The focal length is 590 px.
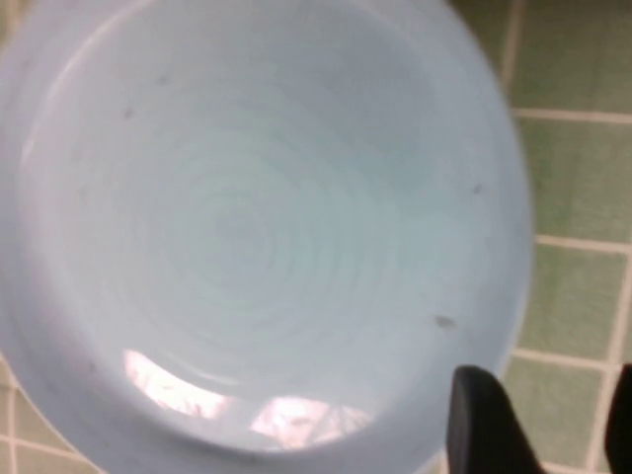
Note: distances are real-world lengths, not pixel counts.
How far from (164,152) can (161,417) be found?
102 millimetres

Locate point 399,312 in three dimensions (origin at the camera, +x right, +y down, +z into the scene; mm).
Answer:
(31, 23, 199)

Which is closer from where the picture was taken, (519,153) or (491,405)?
(491,405)

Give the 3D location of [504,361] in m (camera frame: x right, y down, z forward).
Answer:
(0.061, 0.037, 0.187)

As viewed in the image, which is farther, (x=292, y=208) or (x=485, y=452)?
(x=292, y=208)

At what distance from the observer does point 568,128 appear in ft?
0.591

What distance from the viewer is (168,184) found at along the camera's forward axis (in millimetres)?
210

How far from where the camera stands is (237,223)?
20.7 cm

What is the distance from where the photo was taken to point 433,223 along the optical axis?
18.9cm

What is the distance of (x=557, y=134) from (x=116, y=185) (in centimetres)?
14.9

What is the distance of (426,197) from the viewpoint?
7.42 inches

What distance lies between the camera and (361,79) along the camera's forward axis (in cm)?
18.5

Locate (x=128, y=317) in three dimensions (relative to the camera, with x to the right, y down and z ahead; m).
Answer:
(-0.068, 0.028, 0.227)

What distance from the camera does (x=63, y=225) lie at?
0.225 metres

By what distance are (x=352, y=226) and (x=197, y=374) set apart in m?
0.083

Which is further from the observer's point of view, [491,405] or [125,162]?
[125,162]

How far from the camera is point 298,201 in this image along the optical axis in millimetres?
199

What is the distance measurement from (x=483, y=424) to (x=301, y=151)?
0.123m

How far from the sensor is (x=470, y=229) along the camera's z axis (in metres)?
0.187

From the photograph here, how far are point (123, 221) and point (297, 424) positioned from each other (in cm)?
9.7

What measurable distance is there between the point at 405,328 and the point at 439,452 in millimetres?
41
